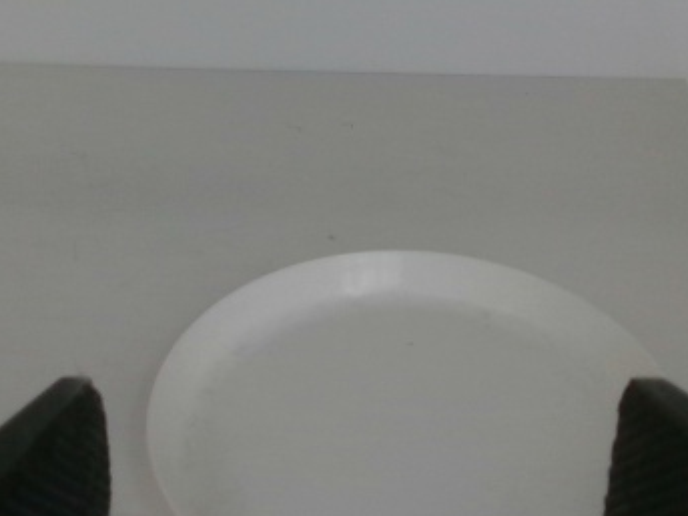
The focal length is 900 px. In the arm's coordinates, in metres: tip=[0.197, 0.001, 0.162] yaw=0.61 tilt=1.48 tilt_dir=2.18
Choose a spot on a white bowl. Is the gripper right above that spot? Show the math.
White bowl: pixel (408, 388)
Spot straight below the gripper: below the picture
Gap right in the picture ≈ 0.024 m
Gap up in the picture ≈ 0.190 m
Picture right, in the arm's axes = (cos(yaw), sin(yaw)) = (cos(0.61), sin(0.61)) = (0.820, 0.573)
Picture up, in the arm's axes = (-sin(yaw), cos(yaw)) = (-0.573, 0.820)
Move = gap right × picture right + gap up × picture up = 0.024 × (0.820, 0.573) + 0.190 × (-0.573, 0.820) = (-0.089, 0.170) m
Target = tip + move = (0.197, 0.001) + (-0.089, 0.170) = (0.108, 0.171) m
Length of the move = √((-0.089)² + 0.170²) = 0.192 m
Lined up (within 0.02 m)? 0.192 ≥ 0.02, so no
